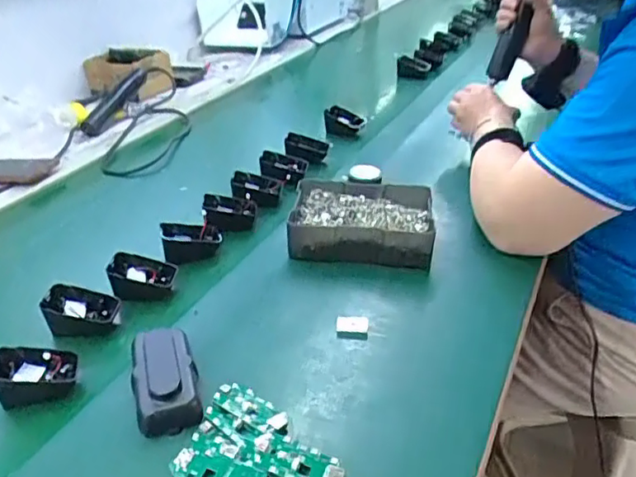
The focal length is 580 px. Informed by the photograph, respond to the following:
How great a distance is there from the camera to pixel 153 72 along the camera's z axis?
4.201 feet

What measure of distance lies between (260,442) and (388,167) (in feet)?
2.199

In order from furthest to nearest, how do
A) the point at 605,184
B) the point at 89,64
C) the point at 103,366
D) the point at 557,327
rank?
the point at 89,64 > the point at 557,327 > the point at 605,184 > the point at 103,366

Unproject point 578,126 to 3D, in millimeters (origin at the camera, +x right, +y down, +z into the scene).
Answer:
(261, -112, 605)

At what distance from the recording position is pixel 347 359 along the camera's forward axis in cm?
52.1

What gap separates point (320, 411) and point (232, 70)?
4.255 feet

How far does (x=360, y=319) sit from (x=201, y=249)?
0.218 metres

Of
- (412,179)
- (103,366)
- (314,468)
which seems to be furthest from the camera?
(412,179)

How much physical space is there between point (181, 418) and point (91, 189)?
61.1 cm

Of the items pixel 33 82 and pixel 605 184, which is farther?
pixel 33 82

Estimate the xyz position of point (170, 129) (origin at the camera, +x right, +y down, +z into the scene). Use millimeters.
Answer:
(-297, -218, 1156)

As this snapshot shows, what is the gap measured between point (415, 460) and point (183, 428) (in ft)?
0.580

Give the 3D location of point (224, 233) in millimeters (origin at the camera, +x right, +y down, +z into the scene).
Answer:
(-114, -6, 710)

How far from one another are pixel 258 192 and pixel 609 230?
1.404 feet

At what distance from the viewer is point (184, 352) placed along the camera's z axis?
1.619 ft

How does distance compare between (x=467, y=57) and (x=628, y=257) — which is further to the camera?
(x=467, y=57)

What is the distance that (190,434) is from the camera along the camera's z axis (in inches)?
17.30

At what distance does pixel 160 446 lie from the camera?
42.5 centimetres

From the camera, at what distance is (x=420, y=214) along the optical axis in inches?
27.34

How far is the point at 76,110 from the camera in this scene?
1.075 meters

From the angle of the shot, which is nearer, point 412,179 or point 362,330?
point 362,330

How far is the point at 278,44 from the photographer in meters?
1.723

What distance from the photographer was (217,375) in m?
0.487
